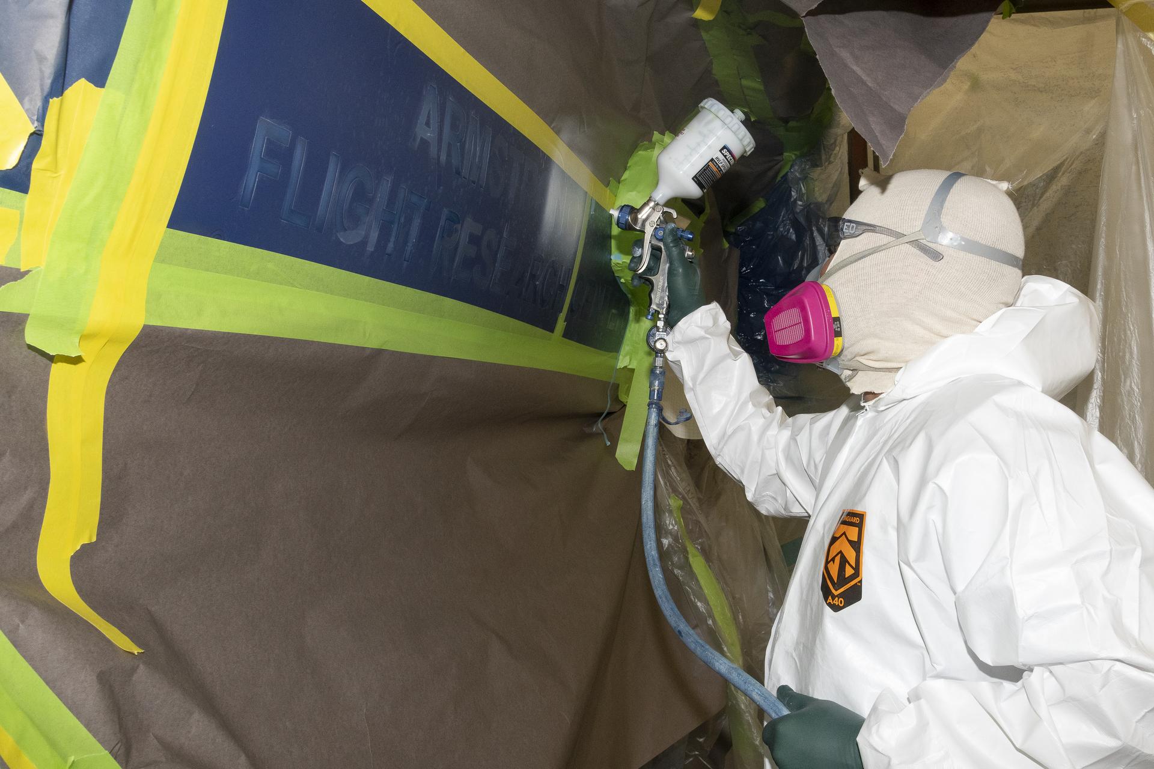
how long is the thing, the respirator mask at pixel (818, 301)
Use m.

0.287 meters.

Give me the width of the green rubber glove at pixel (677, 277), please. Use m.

0.114 meters.

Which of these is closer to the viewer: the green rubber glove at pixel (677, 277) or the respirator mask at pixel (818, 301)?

The respirator mask.

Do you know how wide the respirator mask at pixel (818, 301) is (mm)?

180 millimeters.

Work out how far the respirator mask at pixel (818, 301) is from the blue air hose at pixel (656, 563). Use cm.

39.0 centimeters.

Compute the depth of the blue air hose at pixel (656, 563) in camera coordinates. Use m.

1.208 meters.

